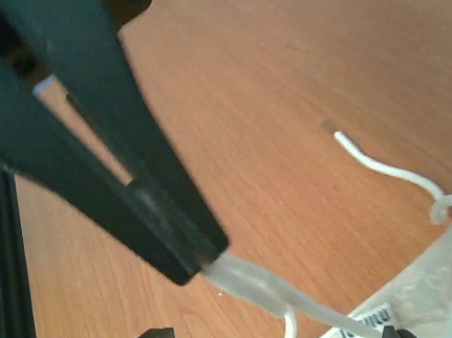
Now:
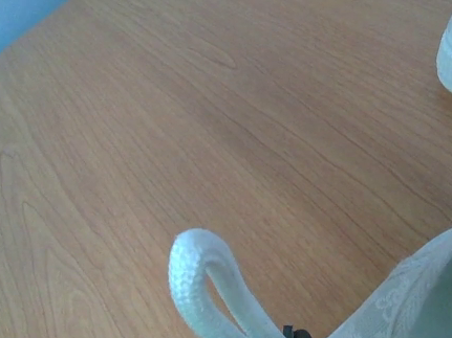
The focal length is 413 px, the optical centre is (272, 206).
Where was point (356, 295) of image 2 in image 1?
[419, 252]
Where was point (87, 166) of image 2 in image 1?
[173, 143]
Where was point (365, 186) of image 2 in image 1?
[430, 156]
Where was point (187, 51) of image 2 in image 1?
[261, 38]
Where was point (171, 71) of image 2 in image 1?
[247, 57]
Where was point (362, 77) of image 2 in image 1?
[429, 57]
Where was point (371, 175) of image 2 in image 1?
[436, 146]
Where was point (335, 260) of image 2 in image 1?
[399, 221]
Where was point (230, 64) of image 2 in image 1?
[301, 48]
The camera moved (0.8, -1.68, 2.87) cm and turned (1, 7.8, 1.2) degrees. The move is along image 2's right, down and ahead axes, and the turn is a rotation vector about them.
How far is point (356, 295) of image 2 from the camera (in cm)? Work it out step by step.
Match in image 1: (419, 252)
Lens distortion: small
With the camera's turn undone = (419, 252) rotated by (-1, -7.8, -1.2) degrees = (359, 255)
Parallax in y = 255 - 295 = -40 px
Pixels from centre = 255 - 206 = 49 px
Depth = (focal length · move down - pixels from centre · move ahead) / parallax = (413 · (-1.68) - 49 · 2.87) / (-40) = (-693.84 - 140.63) / (-40) = -834.47 / (-40) = 20.9 cm
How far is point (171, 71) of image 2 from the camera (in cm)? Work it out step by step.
Match in image 1: (247, 57)
Lens distortion: small
With the camera's turn undone = (247, 57) rotated by (-1, -7.8, -1.2) degrees = (187, 64)
Parallax in x = 187 - 171 = 16 px
Pixels from centre = 187 - 272 = -85 px
Depth = (focal length · move right - pixels from centre · move ahead) / parallax = (413 · 0.8 - (-85) · 2.87) / 16 = (330.4 - (-243.95)) / 16 = 574.35 / 16 = 35.9 cm
